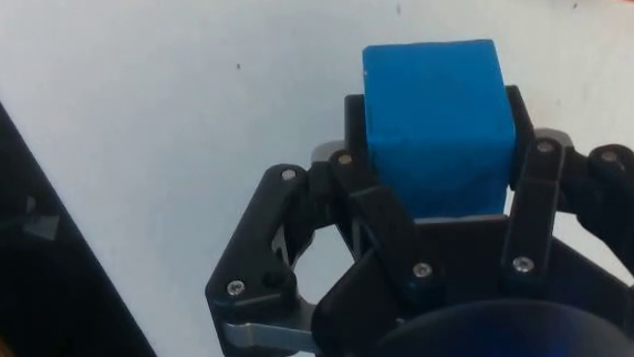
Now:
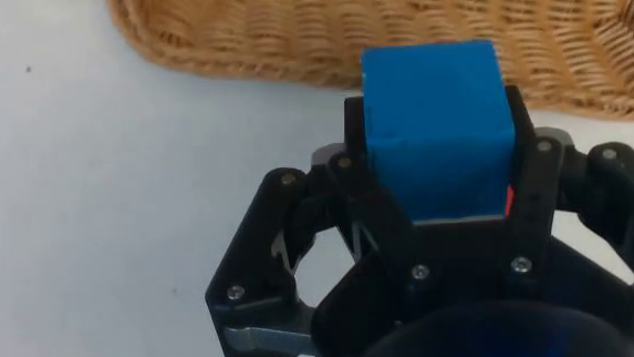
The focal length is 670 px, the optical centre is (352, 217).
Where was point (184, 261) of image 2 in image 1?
[253, 28]
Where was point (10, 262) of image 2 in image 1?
[63, 6]
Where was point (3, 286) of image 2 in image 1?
[53, 38]
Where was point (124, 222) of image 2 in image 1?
out of view
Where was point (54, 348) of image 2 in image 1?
[102, 125]
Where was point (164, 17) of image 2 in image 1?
out of view
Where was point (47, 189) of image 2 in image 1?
out of view
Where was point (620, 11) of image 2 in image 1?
out of view
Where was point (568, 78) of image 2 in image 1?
out of view
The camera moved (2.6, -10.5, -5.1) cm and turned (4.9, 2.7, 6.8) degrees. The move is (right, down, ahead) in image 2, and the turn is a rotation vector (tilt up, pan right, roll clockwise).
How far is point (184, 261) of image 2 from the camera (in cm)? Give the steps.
In image 1: (253, 28)
Lens distortion: small
Without the rotation = (253, 28) rotated by (-4.9, -2.7, -6.8) degrees = (205, 102)
Shift in y = 102 - 261 = -159 px
Pixels from centre = 102 - 217 = -115 px
Depth = (focal length * move down - pixels from centre * move ahead) / shift = (670 * (-10.5) - (-115) * (-5.1)) / (-159) = (-7035 - 586.5) / (-159) = -7621.5 / (-159) = 47.9 cm
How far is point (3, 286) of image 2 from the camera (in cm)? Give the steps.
In image 1: (53, 38)
Lens distortion: small
Without the rotation = (53, 38) rotated by (-4.9, -2.7, -6.8) degrees = (4, 133)
Shift in y = 133 - 286 = -153 px
Pixels from centre = 133 - 217 = -84 px
Depth = (focal length * move down - pixels from centre * move ahead) / shift = (670 * (-10.5) - (-84) * (-5.1)) / (-153) = (-7035 - 428.4) / (-153) = -7463.4 / (-153) = 48.8 cm
